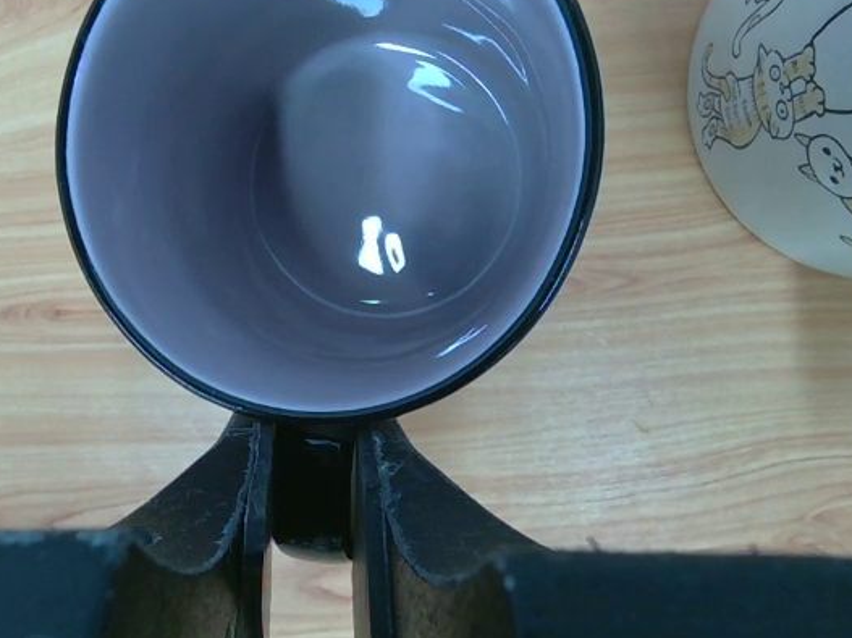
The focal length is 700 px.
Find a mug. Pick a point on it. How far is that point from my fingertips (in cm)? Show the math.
Where the fingertips would meet: pixel (318, 400), depth ≈ 14.9 cm
Mug: pixel (328, 142), depth ≈ 15.3 cm
Forward = object depth - fingertip depth = 15.3 - 14.9 = 0.4 cm
Right of the fingertips ≈ 0.2 cm
Down from the fingertips ≈ -5.6 cm
Total distance = √(forward² + right² + down²) = √(0.4² + 0.2² + (-5.6)²) = 5.6 cm
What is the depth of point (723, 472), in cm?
18.8
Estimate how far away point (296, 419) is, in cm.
11.2
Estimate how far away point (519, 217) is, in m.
0.138
